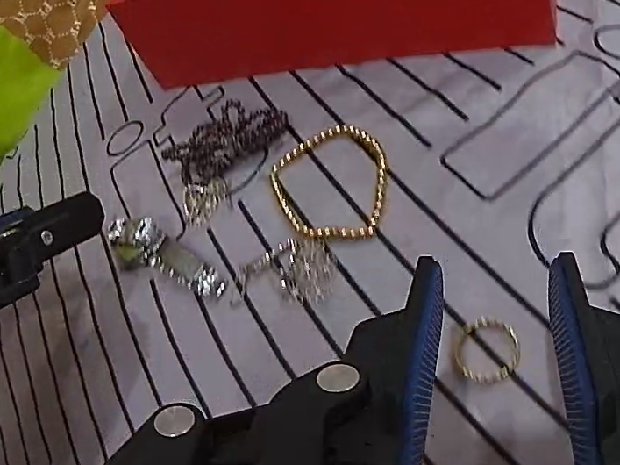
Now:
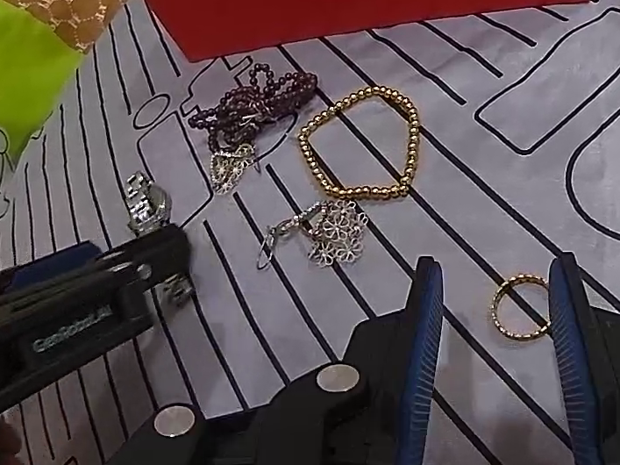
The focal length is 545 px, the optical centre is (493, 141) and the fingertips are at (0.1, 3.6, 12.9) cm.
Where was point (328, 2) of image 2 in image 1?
[300, 35]
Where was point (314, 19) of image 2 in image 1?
[285, 52]
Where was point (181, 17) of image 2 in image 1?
[154, 44]
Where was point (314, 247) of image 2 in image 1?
[285, 286]
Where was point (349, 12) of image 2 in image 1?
[320, 47]
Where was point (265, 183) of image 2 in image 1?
[237, 220]
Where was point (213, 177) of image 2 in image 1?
[186, 211]
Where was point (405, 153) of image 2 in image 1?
[373, 195]
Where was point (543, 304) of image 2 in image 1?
[505, 347]
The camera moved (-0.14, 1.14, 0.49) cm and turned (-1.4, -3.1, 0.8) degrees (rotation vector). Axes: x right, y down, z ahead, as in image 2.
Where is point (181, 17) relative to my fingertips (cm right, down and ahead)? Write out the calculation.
Same point in image 1: (154, 44)
Lens distortion: too large to triangulate
Depth by eye ≈ 25.2 cm
Right of the camera ≈ -16.7 cm
Down from the camera ≈ -6.6 cm
From the fingertips = (right, down, depth) - fingertips = (-16.7, -6.6, 25.2) - (0.1, 3.6, 12.9) = (-16.8, -10.2, 12.3) cm
Between the fingers? no
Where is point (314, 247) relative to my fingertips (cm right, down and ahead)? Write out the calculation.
Same point in image 1: (285, 286)
Lens distortion: too large to triangulate
Depth by eye ≈ 18.4 cm
Right of the camera ≈ -6.4 cm
Down from the camera ≈ 3.8 cm
From the fingertips = (right, down, depth) - fingertips = (-6.4, 3.8, 18.4) - (0.1, 3.6, 12.9) = (-6.5, 0.2, 5.5) cm
Between the fingers? no
